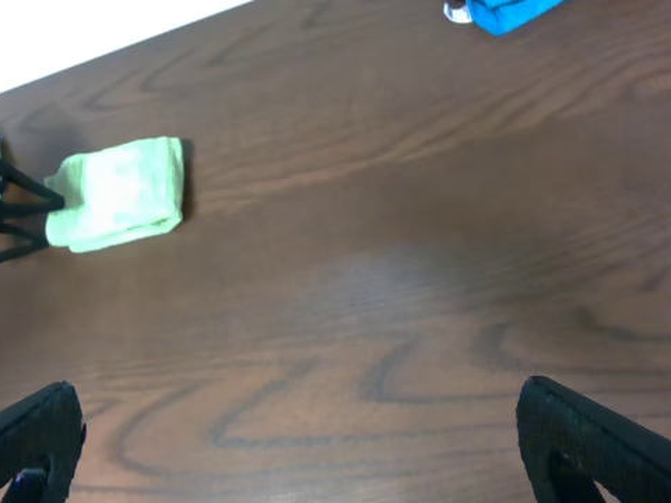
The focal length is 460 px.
What is the true 3D distance from the surface at 352,50 to the surface at 513,450? -> approx. 45.0 cm
How far does the surface at 352,50 lie from the point of view of this shot? -> approx. 54.7 cm
How far apart, point to point, are the surface at 487,289 and the surface at 427,134? -> approx. 17.4 cm
What's the depth of the surface at 400,101 in this frame? -> approx. 49.7 cm
